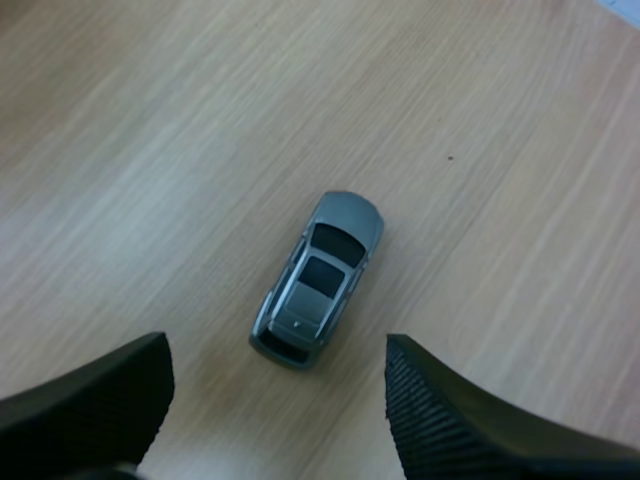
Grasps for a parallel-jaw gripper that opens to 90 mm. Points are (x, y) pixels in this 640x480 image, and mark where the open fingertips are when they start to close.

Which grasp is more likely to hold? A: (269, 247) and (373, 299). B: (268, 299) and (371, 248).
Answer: A

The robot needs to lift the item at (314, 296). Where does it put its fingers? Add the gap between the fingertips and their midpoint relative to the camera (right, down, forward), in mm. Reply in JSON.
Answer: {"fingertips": [[260, 249], [376, 309]], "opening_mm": 48, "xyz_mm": [-2, 13, 144]}

